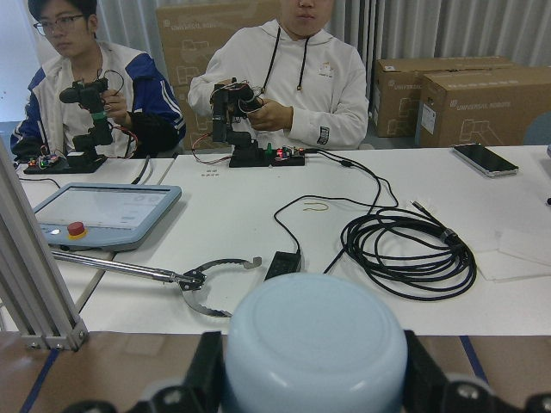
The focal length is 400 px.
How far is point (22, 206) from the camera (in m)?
0.385
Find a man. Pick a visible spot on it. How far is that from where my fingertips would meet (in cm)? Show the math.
Where the fingertips would meet: at (306, 350), depth ~ 16.0 cm
Man: at (308, 75), depth ~ 130.0 cm
Ahead = object depth - fingertip depth = 130.0 - 16.0 = 114.0 cm
Right of the fingertips ~ 9.0 cm
Down from the fingertips ~ -48.4 cm
Total distance = sqrt(ahead**2 + right**2 + down**2) = sqrt(114.0**2 + 9.0**2 + (-48.4)**2) = 124.2 cm
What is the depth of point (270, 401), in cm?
11.2
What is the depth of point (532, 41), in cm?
299.0
